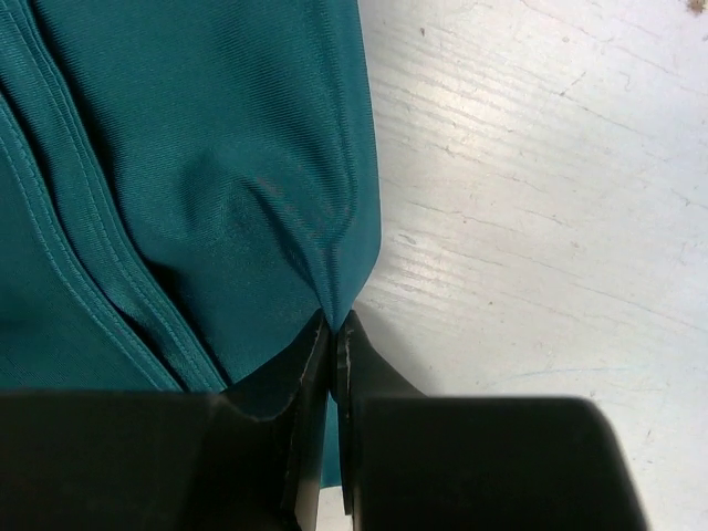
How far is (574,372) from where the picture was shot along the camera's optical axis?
7.41 inches

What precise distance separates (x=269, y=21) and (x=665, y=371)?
0.212 meters

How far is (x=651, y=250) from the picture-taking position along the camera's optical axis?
16.5cm

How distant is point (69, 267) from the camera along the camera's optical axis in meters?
0.149

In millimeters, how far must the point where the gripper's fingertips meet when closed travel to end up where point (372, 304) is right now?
22

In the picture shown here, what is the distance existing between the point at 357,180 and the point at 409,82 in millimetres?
34

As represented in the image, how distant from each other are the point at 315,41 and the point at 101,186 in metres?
0.083

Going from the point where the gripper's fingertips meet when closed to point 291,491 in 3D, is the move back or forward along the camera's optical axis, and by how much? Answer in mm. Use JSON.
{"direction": "back", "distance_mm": 85}

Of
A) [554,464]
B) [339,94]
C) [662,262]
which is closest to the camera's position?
[554,464]

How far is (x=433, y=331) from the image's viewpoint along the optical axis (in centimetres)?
17.4

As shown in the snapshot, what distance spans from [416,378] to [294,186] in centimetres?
9.7

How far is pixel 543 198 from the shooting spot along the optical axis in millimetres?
153

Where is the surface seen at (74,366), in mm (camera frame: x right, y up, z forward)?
(-108, -37, 166)

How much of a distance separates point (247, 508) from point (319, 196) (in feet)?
0.346

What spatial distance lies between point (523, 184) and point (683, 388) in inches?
5.27

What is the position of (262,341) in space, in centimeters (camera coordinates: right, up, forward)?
(-3.5, -2.7, 16.6)

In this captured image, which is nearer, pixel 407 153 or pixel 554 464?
pixel 554 464

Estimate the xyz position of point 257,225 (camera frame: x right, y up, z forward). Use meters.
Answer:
(-0.033, 0.016, 0.147)

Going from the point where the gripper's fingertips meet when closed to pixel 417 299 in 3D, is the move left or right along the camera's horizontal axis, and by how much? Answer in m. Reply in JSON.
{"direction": "right", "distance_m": 0.031}

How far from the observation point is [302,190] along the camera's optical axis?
139 mm

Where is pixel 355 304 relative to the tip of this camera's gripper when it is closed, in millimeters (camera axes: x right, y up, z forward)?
(7, 4, 17)

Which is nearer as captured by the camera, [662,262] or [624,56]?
[624,56]

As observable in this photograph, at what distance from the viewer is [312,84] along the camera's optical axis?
0.125 meters

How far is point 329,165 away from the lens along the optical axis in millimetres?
135

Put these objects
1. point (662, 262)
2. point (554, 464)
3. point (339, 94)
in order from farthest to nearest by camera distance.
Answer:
point (662, 262), point (339, 94), point (554, 464)

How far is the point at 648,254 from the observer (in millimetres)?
166

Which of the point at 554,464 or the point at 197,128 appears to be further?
the point at 197,128
